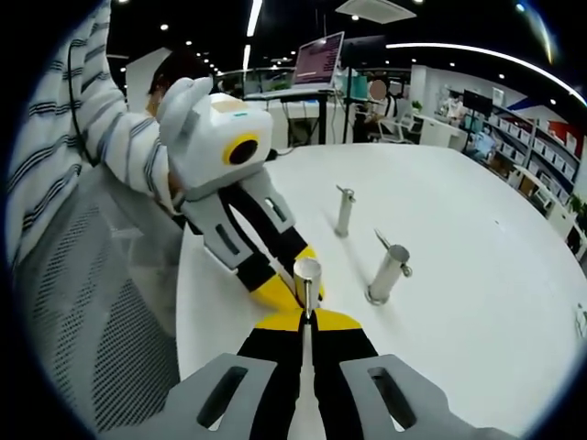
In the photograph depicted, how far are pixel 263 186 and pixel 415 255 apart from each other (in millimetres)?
202

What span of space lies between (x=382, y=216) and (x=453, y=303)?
168 mm

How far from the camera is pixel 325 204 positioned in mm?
303

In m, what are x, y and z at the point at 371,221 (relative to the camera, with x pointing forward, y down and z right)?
(0.271, -0.003, 0.100)

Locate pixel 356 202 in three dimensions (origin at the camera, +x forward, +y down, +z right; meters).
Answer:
(0.310, -0.036, 0.088)

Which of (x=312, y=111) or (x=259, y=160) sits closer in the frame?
(x=259, y=160)

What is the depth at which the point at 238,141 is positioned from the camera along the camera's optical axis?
104 millimetres

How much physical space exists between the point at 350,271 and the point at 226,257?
133 millimetres

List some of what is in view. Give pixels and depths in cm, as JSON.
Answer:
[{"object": "laptop", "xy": [316, 60], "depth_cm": 55.5}, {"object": "upright metal pin", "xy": [307, 273], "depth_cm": 12.8}]

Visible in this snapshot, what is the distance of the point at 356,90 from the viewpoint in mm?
1473

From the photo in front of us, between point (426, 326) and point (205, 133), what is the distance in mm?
239

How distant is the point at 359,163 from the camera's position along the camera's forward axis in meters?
0.448

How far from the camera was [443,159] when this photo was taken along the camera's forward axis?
0.578 meters

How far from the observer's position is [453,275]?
7.36 inches

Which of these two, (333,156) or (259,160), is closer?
(259,160)

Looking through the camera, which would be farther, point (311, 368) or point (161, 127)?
point (311, 368)

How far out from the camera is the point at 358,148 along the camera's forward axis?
554mm

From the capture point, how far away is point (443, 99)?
327.1 centimetres
